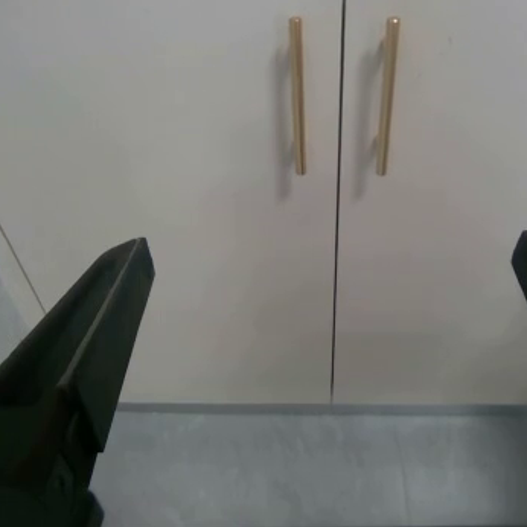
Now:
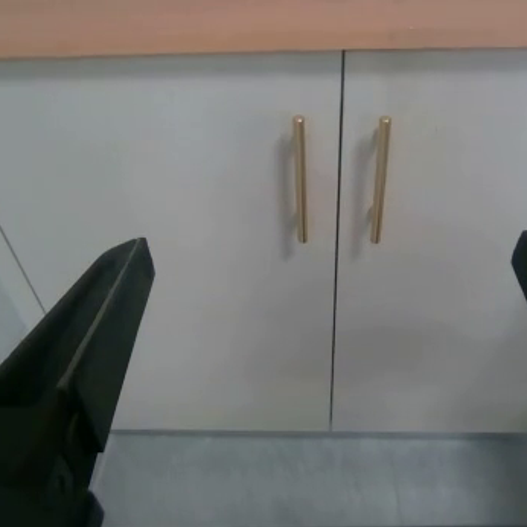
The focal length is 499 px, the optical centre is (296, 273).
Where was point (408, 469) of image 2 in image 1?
[415, 448]
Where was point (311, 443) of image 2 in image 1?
[311, 422]
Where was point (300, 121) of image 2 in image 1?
[297, 22]
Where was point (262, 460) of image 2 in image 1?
[259, 439]
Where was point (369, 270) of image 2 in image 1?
[374, 213]
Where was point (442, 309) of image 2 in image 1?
[453, 261]
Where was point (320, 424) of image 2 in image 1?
[321, 397]
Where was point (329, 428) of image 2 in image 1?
[330, 401]
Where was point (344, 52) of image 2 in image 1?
out of view
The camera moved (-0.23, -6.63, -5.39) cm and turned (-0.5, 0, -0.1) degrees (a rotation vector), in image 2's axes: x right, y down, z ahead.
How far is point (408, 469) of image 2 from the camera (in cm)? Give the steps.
Same point in image 1: (415, 448)
Lens distortion: small
Corrected for the turn = (415, 448) rotated by (0.5, 0, 0.1) degrees = (414, 443)
Shift in y = 443 - 469 = -26 px
Pixels from centre = 443 - 273 = 170 px
Depth = (focal length * move down - pixels from centre * move ahead) / shift = (499 * (-6.63) - 170 * (-5.39)) / (-26) = (-3308.37 - (-916.3)) / (-26) = -2392.07 / (-26) = 92.0 cm
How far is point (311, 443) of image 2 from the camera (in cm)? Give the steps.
Same point in image 1: (311, 422)
Lens distortion: small
Corrected for the turn = (311, 422) rotated by (0.5, 0, 0.1) degrees = (311, 417)
Shift in y = 417 - 443 = -26 px
Pixels from centre = 417 - 273 = 144 px
Depth = (focal length * move down - pixels from centre * move ahead) / shift = (499 * (-6.63) - 144 * (-5.39)) / (-26) = (-3308.37 - (-776.16)) / (-26) = -2532.21 / (-26) = 97.4 cm
